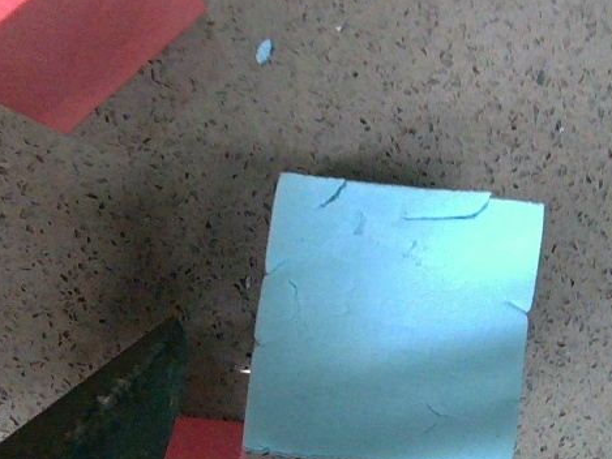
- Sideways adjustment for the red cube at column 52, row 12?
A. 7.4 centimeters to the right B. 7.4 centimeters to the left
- B. 7.4 centimeters to the left
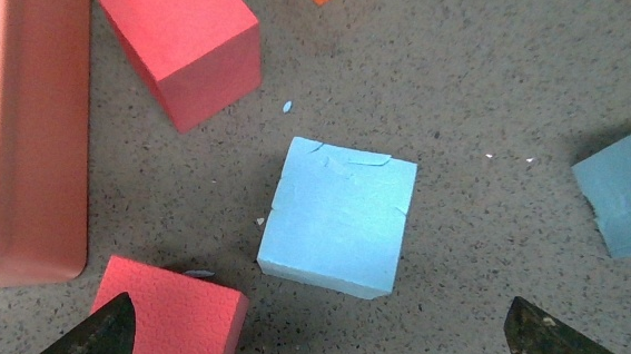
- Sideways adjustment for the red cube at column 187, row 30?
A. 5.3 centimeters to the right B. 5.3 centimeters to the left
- B. 5.3 centimeters to the left
